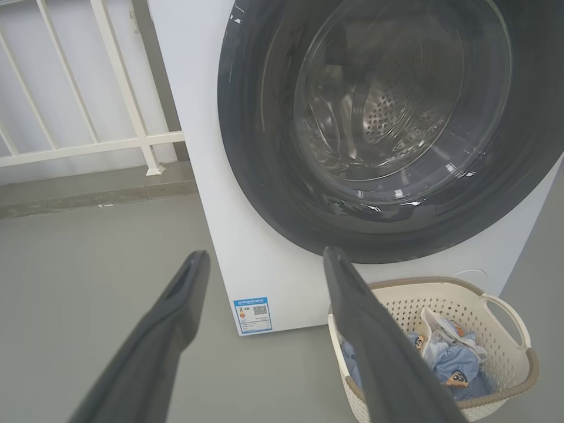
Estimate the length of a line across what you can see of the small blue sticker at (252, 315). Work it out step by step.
True size ≈ 6.3 cm
Endpoints: (237, 318), (269, 313)
Size in pixels = √((269 - 237)² + (318 - 313)²) = 32 px
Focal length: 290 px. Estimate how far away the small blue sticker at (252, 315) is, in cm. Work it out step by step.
Distance = focal length × true size / size in pixels = 290 × 6.3 / 32 = 57.1 cm
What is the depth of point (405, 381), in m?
0.06
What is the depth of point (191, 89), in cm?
35.5
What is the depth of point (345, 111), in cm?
42.9
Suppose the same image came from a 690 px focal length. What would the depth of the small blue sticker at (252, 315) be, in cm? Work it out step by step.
Distance = focal length × true size / size in pixels = 690 × 6.3 / 32 = 135.8 cm
